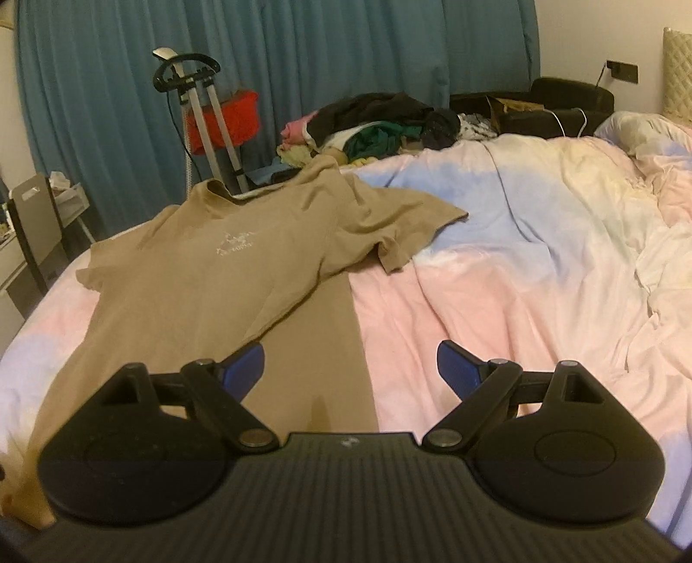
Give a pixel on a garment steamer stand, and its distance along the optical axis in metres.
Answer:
(190,87), 0.855 metres

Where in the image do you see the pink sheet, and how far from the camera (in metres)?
(476, 312), 0.276 metres

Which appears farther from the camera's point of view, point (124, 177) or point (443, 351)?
point (124, 177)

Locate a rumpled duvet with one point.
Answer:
(649, 208)

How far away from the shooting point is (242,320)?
31.7cm

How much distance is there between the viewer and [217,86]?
1.207 meters

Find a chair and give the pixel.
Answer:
[35,217]

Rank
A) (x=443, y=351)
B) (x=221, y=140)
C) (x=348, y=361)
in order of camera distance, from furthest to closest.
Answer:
(x=221, y=140)
(x=348, y=361)
(x=443, y=351)

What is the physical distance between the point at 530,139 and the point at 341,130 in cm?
75.2

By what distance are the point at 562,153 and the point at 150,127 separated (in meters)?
1.795

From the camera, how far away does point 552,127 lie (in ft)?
2.989

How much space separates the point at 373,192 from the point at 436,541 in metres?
0.480

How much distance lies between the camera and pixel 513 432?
2.16 inches

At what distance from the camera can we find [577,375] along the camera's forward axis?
7.3cm

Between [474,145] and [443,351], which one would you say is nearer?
[443,351]

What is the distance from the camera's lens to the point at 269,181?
4.249ft

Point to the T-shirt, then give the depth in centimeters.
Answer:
[208, 277], 38.3 centimeters

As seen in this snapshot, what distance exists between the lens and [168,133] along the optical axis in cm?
138.8

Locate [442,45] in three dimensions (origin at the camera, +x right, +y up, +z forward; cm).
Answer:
(46.2, 115.3, 130.6)

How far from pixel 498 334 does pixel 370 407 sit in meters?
0.124

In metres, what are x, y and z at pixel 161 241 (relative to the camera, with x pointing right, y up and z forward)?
(-0.325, 0.050, 0.478)

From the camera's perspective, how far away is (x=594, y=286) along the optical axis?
258 millimetres
